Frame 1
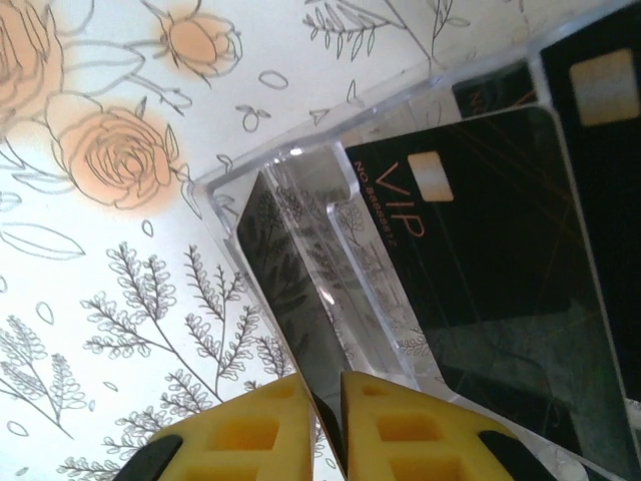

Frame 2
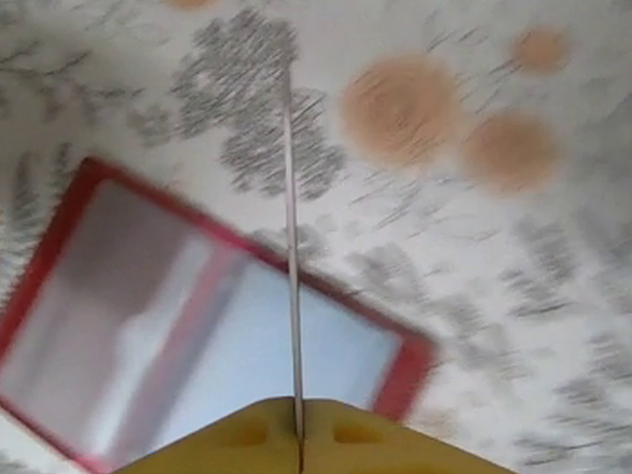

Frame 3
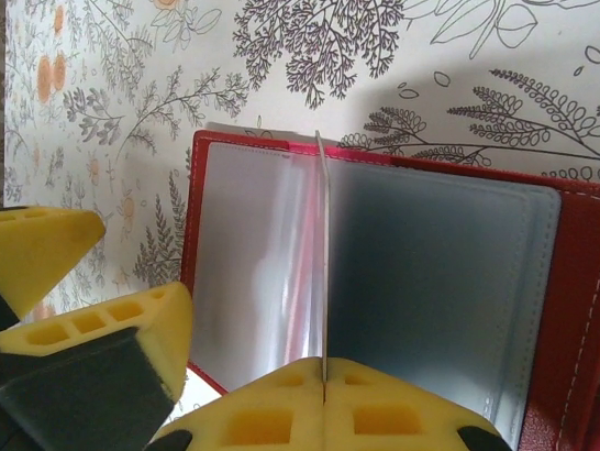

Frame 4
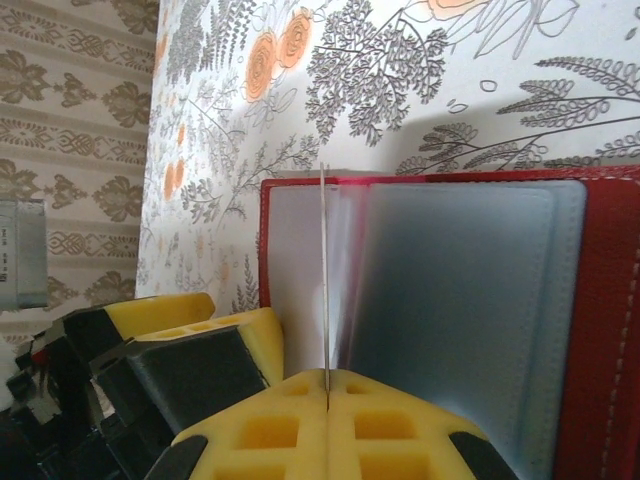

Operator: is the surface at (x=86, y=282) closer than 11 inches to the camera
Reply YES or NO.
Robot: NO
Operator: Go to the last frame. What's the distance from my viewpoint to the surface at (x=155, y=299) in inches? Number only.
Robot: 9.5
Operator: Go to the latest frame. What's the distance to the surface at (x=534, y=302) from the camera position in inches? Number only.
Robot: 3.0
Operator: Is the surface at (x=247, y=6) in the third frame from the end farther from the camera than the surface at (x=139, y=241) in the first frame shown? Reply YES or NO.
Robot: YES
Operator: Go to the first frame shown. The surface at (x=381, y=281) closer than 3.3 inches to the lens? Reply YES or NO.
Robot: NO
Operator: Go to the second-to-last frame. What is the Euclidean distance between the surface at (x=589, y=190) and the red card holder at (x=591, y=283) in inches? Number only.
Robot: 0.7
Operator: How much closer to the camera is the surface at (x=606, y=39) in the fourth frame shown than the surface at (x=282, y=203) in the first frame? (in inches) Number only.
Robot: 1.5
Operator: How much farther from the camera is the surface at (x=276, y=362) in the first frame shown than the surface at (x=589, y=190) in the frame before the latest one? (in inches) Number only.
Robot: 2.1
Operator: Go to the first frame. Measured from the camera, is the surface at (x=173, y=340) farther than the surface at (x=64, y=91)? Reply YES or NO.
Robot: YES
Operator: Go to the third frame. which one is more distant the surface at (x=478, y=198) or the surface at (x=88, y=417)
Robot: surface at (x=88, y=417)
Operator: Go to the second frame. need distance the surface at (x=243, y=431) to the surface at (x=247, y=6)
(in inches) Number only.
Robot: 8.9
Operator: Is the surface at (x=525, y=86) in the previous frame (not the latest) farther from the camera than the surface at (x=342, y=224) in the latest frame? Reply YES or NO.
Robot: NO
